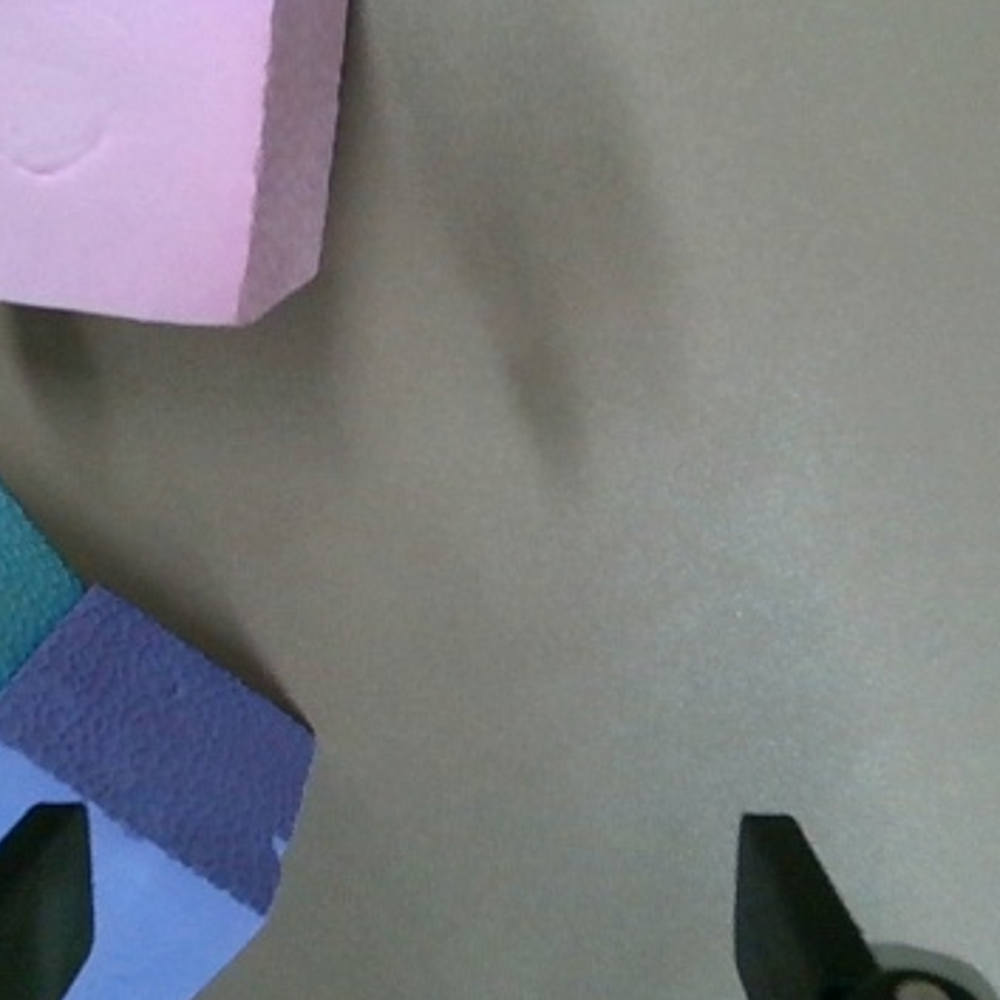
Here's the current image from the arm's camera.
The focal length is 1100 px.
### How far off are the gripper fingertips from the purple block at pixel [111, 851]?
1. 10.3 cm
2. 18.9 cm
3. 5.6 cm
3. 5.6 cm

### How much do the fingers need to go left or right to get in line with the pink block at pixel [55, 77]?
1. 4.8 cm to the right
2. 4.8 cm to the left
2. 4.8 cm to the left

